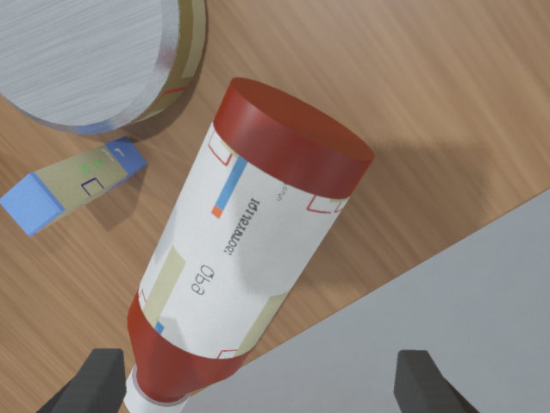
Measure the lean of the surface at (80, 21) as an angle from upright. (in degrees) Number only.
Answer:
90
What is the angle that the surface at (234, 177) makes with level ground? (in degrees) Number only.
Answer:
19
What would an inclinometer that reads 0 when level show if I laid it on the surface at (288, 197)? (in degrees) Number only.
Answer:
17
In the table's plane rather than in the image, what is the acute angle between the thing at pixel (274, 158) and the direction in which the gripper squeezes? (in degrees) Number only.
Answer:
64
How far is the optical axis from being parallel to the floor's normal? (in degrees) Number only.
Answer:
23
